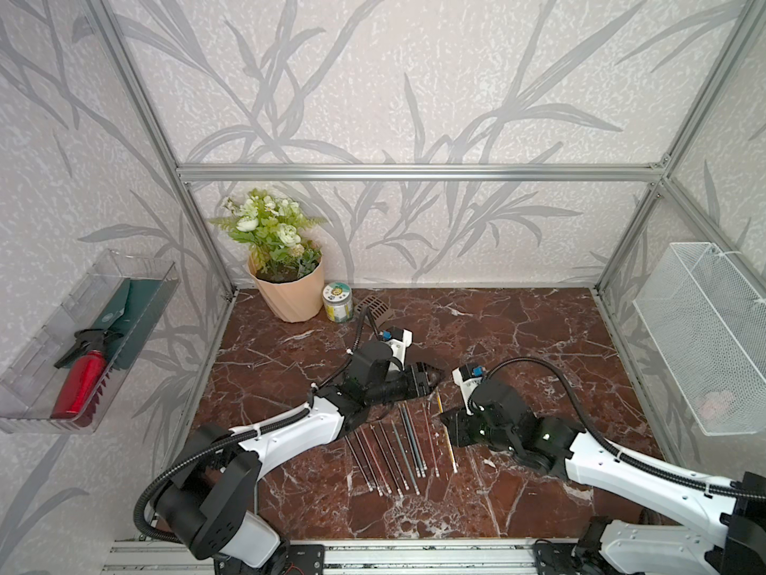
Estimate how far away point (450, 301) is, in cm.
119.6
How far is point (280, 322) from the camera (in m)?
1.141
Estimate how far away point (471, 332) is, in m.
1.124
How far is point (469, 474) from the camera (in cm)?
86.7
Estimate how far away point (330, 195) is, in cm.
103.2
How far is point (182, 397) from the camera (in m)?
1.021
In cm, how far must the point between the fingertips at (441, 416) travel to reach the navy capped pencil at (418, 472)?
15.7
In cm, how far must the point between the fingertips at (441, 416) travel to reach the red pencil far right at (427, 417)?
15.1
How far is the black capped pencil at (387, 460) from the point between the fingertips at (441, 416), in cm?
18.0
